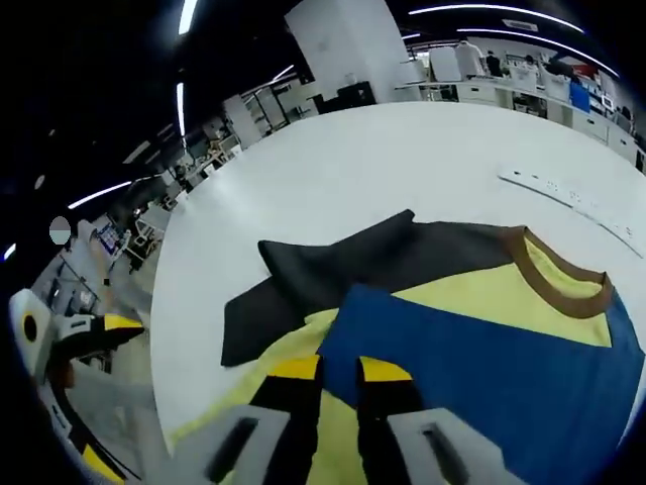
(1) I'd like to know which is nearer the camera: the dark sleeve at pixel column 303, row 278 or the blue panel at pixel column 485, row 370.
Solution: The blue panel.
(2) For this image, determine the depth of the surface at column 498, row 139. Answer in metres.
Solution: 0.295 m.
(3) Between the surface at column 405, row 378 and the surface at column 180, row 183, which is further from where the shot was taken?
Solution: The surface at column 180, row 183.
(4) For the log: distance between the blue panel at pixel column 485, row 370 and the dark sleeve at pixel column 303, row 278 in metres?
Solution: 0.165 m.
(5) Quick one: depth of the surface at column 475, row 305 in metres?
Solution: 0.135 m.
